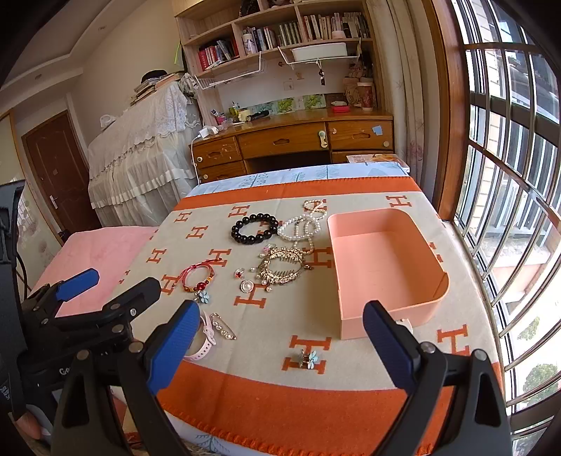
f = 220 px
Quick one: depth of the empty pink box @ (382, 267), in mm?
Approx. 274 mm.
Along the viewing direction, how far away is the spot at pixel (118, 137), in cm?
Approx. 128.8 cm.
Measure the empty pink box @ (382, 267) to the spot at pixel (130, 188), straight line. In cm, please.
Approx. 176.4 cm.
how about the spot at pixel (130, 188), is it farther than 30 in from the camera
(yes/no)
Yes.
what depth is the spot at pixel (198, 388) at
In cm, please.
Approx. 19.4 cm.
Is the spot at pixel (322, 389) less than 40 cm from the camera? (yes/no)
Yes.
